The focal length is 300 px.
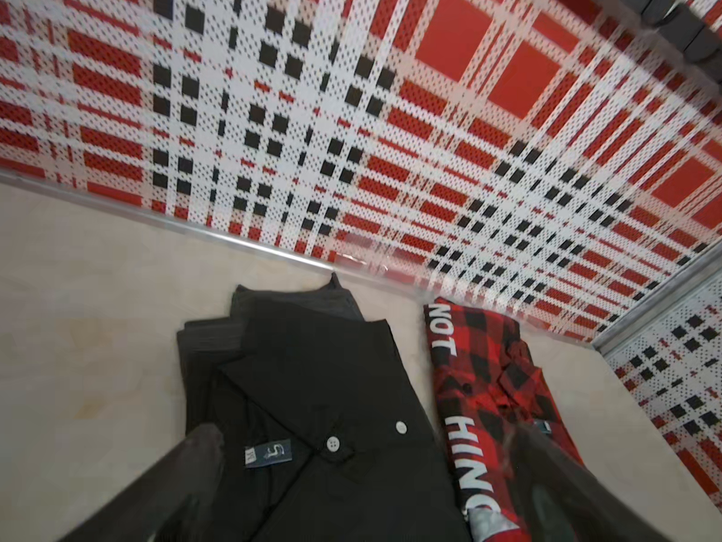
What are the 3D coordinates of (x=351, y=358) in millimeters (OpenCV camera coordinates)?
(-11, 97, 361)

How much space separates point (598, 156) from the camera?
0.476 meters

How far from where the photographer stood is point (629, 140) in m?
0.462

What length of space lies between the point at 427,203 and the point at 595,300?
1.559 feet

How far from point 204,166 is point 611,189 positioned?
2.157 feet

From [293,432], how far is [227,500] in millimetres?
69

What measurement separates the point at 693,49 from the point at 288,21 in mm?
492

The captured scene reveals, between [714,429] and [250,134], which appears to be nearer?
[250,134]

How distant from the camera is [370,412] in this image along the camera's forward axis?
1.062 ft

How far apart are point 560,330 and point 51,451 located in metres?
0.867

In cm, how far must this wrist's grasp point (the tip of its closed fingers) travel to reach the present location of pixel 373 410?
24.8

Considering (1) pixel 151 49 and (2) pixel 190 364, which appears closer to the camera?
(2) pixel 190 364

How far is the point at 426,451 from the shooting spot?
0.314 metres

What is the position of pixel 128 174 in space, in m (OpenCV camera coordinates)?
(-0.334, -0.130, 0.434)

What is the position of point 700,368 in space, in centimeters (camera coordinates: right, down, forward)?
(67.4, 18.1, 60.0)

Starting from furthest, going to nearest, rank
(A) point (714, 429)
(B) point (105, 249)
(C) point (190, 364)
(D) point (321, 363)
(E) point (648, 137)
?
(A) point (714, 429), (E) point (648, 137), (B) point (105, 249), (D) point (321, 363), (C) point (190, 364)

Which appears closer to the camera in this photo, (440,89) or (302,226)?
(440,89)

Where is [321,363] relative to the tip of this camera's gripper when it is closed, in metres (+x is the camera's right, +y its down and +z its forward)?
(-0.044, 0.047, 0.245)

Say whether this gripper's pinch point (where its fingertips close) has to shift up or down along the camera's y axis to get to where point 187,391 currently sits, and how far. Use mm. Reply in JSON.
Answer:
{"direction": "down", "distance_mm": 52}

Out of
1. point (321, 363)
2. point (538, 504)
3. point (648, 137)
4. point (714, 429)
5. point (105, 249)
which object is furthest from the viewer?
point (714, 429)

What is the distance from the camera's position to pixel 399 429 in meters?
0.321

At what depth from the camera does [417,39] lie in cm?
36.8

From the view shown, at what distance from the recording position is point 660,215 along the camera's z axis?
1.804 ft

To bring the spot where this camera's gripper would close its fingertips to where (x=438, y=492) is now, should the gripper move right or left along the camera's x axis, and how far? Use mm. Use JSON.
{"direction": "right", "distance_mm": 73}

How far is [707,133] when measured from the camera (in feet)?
1.510

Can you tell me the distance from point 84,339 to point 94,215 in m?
0.196

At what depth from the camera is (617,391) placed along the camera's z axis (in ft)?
2.030
